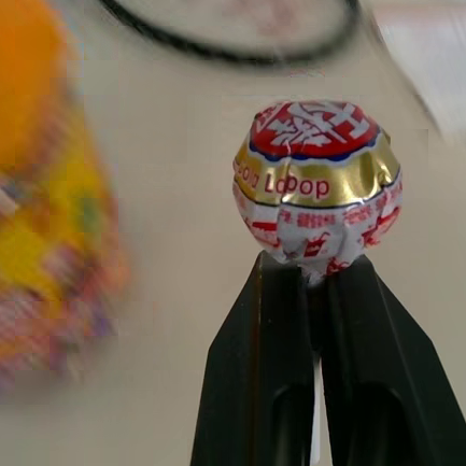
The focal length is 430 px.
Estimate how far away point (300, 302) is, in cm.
7.0
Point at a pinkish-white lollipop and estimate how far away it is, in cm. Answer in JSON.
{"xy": [316, 188], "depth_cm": 6.7}
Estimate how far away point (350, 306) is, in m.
0.069
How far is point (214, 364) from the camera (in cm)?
6.3
